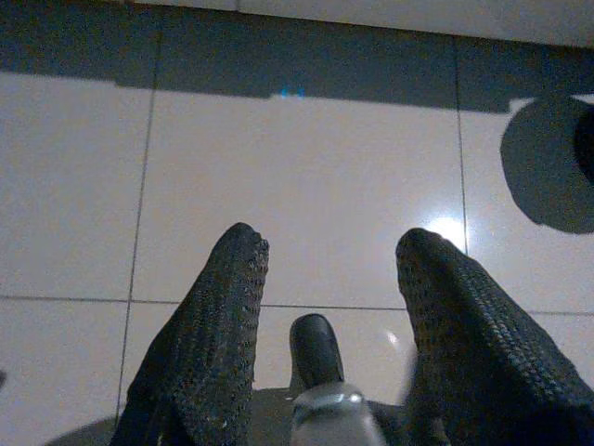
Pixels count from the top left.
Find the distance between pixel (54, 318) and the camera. 0.583 metres
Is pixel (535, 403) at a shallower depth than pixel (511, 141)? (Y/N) Y
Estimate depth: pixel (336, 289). 0.635 metres
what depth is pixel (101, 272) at 0.603 metres
